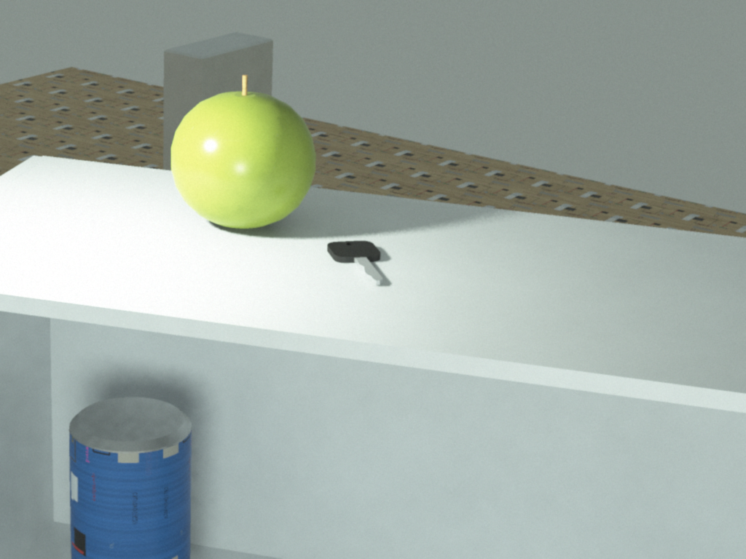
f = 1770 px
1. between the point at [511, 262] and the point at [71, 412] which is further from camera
point at [71, 412]
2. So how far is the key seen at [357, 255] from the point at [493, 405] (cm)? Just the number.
17.1
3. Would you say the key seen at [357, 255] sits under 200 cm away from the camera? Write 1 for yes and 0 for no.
1
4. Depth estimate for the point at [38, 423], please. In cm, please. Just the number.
105.8
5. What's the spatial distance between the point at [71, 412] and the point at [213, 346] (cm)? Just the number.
10.6
